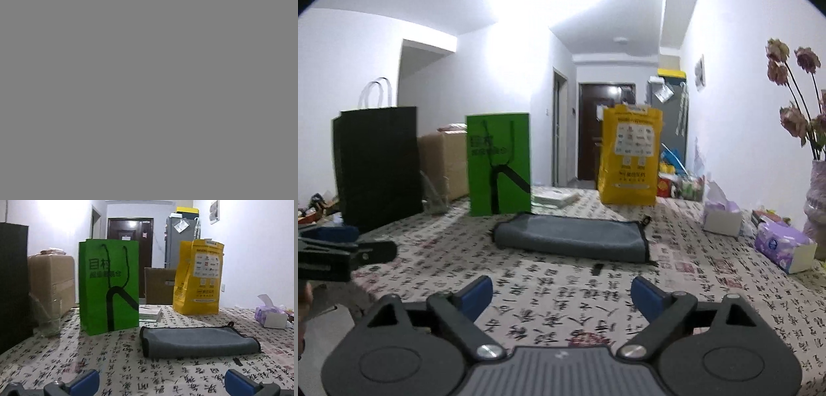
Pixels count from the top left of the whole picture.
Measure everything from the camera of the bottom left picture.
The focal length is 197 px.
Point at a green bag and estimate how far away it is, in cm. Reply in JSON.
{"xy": [108, 285], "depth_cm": 52.2}
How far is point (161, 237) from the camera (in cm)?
450.4
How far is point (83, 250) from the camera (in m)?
0.478
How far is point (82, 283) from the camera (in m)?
0.505
